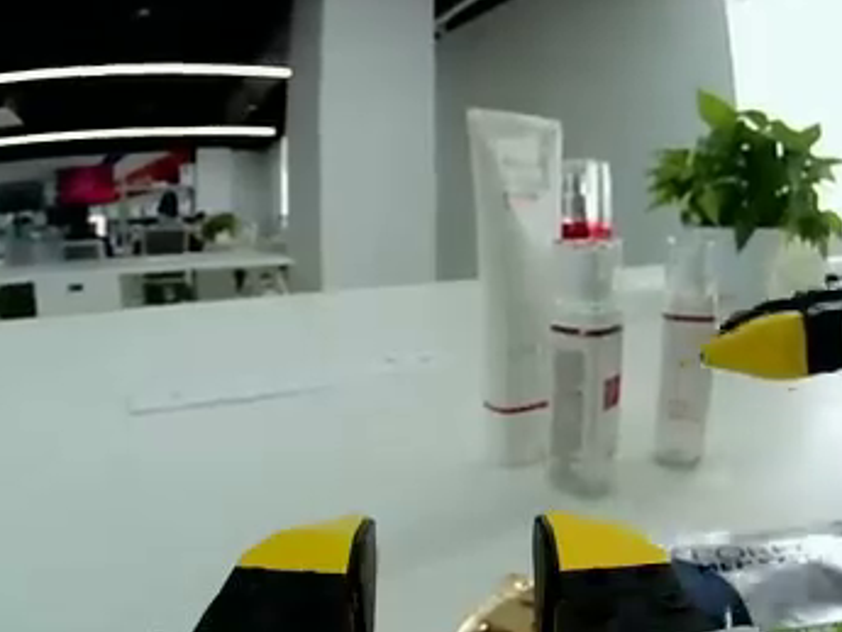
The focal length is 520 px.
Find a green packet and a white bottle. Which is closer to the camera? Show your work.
Green packet: pixel (826, 591), depth ~ 11.7 cm
White bottle: pixel (589, 323), depth ~ 22.0 cm
Depths: 11.7 < 22.0
Answer: green packet
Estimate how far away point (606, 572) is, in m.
0.079
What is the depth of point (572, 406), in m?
0.226
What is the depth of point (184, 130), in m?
4.234
